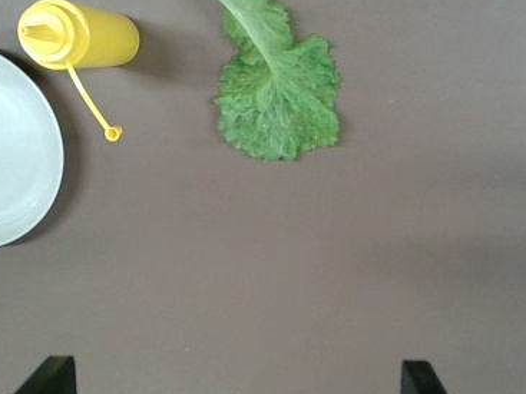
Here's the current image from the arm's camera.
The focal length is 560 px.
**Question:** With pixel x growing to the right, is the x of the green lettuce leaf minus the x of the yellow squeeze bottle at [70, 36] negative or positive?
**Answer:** positive

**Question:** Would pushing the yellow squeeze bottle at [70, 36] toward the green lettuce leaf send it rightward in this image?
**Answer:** yes

